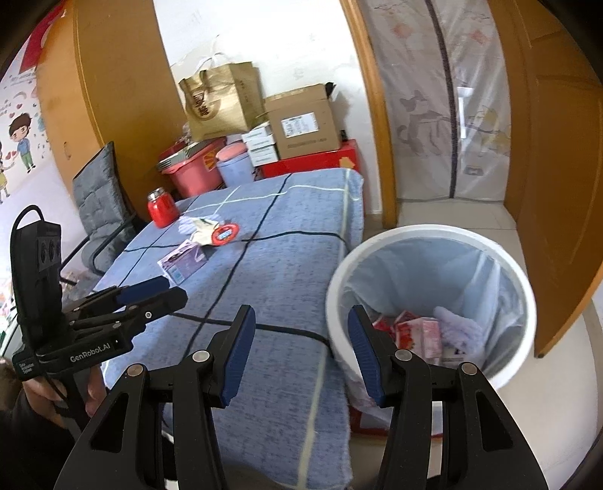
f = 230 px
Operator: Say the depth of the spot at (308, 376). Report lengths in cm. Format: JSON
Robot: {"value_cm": 18.7}
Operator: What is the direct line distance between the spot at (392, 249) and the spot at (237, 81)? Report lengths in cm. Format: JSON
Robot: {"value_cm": 84.9}
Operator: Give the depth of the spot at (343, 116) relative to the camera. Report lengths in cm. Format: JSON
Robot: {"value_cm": 85.8}
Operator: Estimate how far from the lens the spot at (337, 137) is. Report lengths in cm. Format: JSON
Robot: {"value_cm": 79.1}
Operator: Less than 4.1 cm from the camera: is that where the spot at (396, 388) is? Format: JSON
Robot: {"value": false}
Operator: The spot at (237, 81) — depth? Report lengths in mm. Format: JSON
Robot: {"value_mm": 694}
